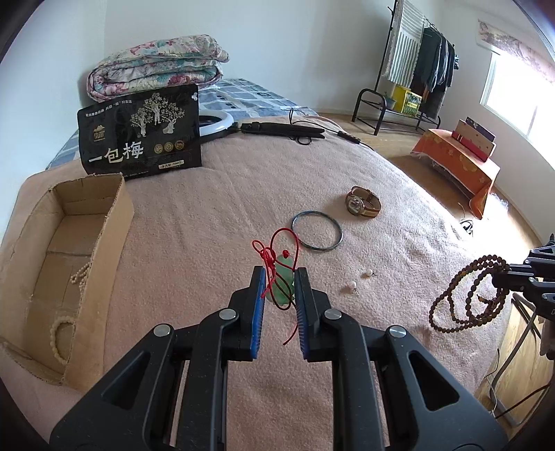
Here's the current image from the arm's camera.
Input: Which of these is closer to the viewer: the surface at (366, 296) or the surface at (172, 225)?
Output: The surface at (366, 296)
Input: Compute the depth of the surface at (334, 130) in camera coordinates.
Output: 59.8 centimeters
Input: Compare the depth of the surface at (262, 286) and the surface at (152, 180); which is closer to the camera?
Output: The surface at (262, 286)
